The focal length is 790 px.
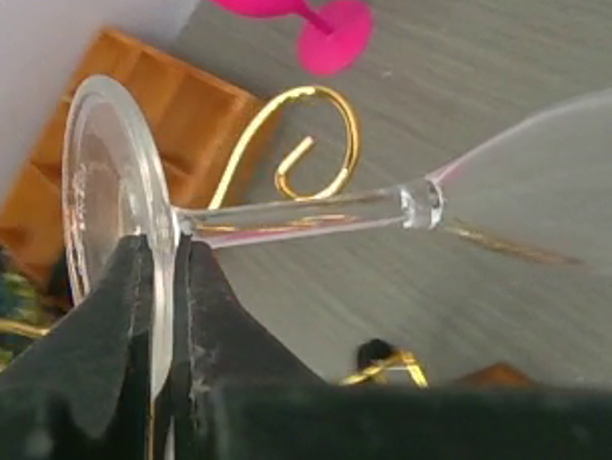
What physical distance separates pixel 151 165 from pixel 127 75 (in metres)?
0.665

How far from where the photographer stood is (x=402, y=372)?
543mm

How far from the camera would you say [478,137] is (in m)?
0.577

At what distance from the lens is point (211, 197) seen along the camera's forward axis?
2.225 feet

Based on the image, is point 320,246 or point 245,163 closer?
point 320,246

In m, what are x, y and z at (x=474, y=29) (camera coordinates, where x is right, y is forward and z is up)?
(0.125, 0.605, 0.150)

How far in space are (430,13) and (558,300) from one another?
0.250 meters

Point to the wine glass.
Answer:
[328, 211]

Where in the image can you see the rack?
(352,139)

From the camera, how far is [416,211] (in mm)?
201

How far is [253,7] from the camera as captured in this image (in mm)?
584

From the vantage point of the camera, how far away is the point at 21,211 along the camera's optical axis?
2.704 feet

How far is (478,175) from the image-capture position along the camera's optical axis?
0.693ft

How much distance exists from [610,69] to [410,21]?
166mm

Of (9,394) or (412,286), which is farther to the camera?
(412,286)

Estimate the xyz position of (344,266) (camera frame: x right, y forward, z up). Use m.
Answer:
(0.027, 0.609, -0.026)

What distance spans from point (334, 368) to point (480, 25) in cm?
27.5

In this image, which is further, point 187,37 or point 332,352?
point 187,37

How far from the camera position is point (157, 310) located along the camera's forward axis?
4.12 inches
